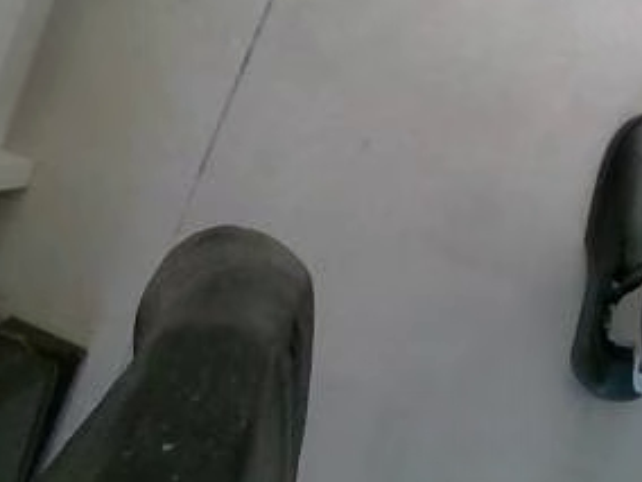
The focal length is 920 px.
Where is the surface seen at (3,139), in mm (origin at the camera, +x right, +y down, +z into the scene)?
(-207, -67, 632)

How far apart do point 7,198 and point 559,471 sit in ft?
1.381

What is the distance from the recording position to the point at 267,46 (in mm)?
622

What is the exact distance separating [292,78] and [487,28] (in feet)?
0.439

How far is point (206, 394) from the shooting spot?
0.225ft

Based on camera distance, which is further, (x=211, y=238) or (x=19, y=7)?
(x=19, y=7)

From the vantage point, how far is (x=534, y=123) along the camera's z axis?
1.986 ft

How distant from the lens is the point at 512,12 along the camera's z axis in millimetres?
599

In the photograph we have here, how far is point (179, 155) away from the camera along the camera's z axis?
0.636m

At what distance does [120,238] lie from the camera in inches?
25.43

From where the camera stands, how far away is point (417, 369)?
62.8cm

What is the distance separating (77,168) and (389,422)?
0.896 ft

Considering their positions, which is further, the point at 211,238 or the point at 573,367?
the point at 573,367

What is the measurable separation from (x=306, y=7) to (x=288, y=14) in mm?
13

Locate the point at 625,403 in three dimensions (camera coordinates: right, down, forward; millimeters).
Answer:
(208, 112, 613)

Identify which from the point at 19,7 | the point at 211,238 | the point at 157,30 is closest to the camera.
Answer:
the point at 211,238

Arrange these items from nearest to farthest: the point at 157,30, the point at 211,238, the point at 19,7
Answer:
the point at 211,238
the point at 19,7
the point at 157,30

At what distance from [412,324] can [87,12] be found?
0.302 m

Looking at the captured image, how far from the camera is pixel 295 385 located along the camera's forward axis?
95 millimetres

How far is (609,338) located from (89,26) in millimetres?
402

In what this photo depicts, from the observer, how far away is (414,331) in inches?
24.63

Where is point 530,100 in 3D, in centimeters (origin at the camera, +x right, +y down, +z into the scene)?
(14.0, -9.4, 60.4)

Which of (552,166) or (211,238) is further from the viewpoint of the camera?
(552,166)
